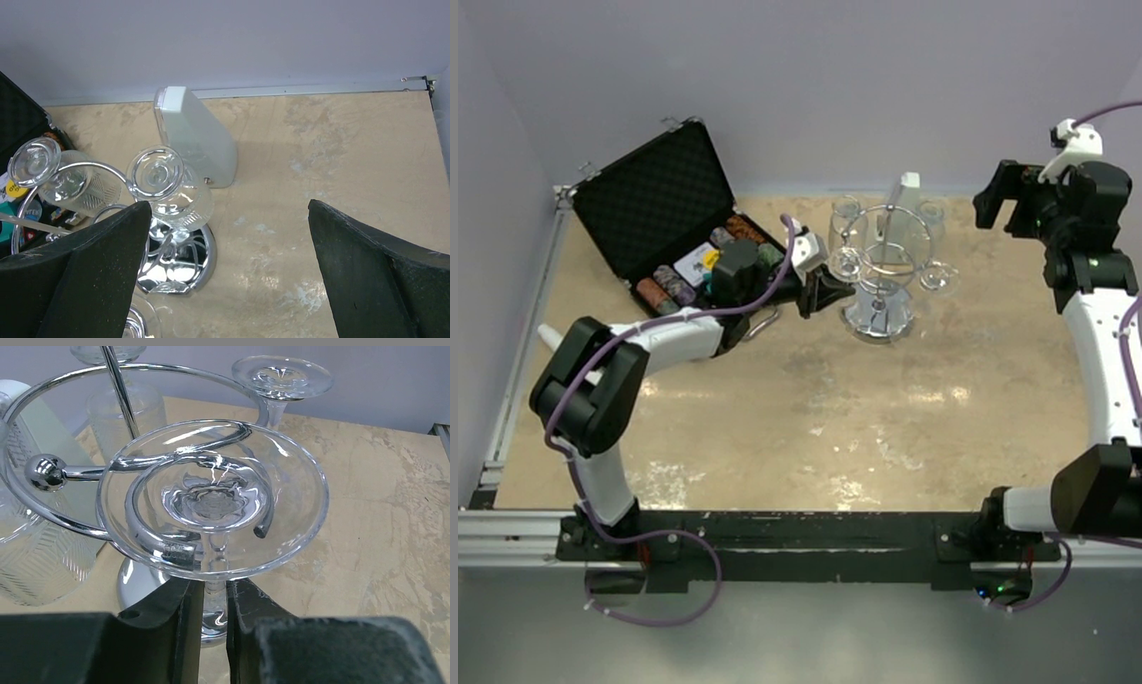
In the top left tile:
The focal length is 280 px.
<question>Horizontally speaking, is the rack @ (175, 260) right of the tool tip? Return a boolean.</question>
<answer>False</answer>
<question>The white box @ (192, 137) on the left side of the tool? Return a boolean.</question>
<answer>True</answer>
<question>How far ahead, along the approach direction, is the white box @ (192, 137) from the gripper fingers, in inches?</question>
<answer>Around 7.3 inches forward.</answer>
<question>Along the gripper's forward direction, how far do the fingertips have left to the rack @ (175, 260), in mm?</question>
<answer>That'd be 90 millimetres.</answer>
